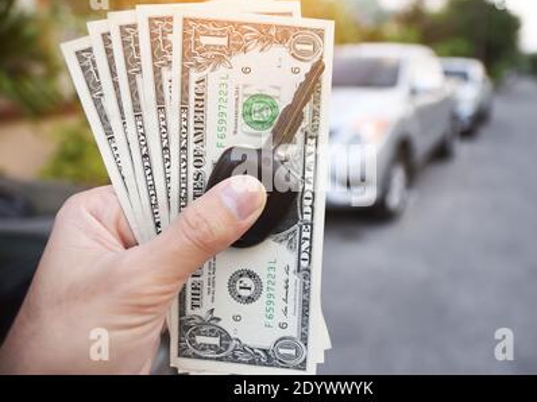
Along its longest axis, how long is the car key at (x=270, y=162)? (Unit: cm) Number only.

8.4

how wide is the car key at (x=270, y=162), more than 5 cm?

Nope

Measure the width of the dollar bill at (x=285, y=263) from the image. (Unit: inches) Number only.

2.3

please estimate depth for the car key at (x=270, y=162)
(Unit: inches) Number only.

14.6

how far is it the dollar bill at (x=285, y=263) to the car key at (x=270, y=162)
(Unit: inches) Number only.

2.2

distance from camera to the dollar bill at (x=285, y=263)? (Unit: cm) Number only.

40.7

